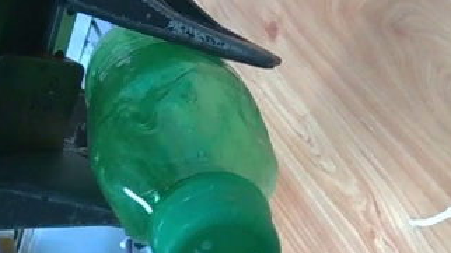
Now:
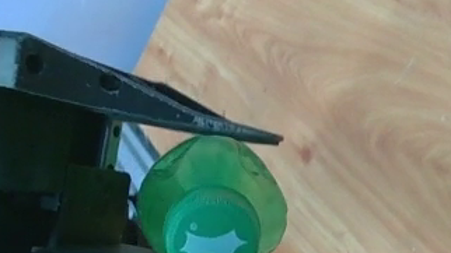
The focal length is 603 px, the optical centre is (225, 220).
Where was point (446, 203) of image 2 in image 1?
[403, 72]
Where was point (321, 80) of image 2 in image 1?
out of view
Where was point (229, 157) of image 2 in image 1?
moved
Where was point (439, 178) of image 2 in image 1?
[397, 43]
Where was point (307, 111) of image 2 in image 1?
out of view
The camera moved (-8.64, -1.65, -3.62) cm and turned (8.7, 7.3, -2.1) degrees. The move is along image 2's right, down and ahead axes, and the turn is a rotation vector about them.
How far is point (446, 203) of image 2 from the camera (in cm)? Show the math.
Match in image 1: (403, 72)
Lens distortion: small
With the camera's turn undone = (403, 72) rotated by (-8.7, -7.3, 2.1) degrees = (322, 174)
Parallax in x = 322 − 446 = -124 px
Pixels from centre = 322 − 225 = 97 px
Depth = (focal length × move right − pixels from centre × move ahead) / parallax = (603 × (-8.64) − 97 × (-3.62)) / (-124) = (-5209.92 − (-351.14)) / (-124) = -4858.78 / (-124) = 39.2 cm
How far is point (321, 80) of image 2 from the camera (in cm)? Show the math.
Match in image 1: out of view, so can't triangulate
Estimated depth ≈ 50.4 cm
